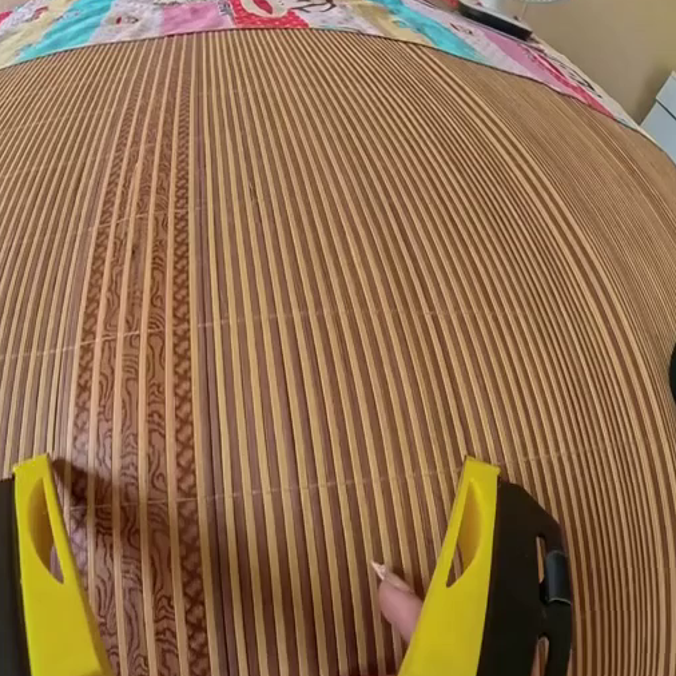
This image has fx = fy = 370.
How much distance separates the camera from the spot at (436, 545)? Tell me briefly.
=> 130 millimeters.
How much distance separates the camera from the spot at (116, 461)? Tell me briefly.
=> 121 millimeters.
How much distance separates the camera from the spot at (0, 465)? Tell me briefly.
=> 111 millimeters.
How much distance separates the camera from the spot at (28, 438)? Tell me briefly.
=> 120 millimeters.
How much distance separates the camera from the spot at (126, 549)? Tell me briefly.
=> 105 millimeters.
